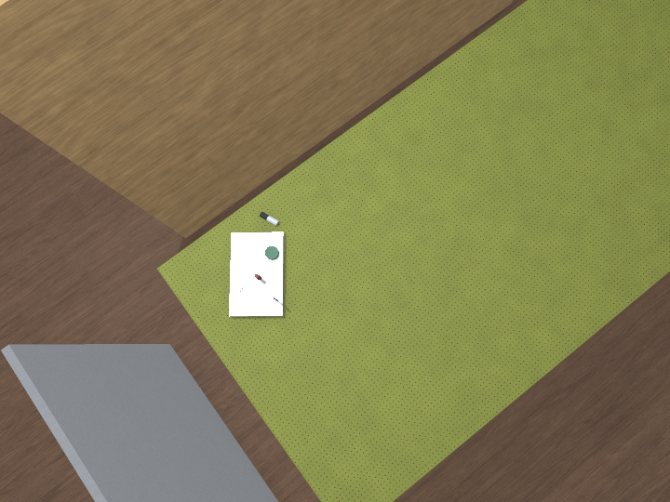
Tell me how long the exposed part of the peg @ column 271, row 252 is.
1.1 centimetres
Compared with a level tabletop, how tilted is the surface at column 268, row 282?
0°
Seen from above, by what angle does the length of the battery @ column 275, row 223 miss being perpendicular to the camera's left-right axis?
56°
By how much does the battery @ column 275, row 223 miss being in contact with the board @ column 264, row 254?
1.8 centimetres
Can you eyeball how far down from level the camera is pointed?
79°
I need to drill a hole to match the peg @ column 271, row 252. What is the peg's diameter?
3.3 centimetres
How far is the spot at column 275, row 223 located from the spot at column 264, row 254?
8.3 centimetres
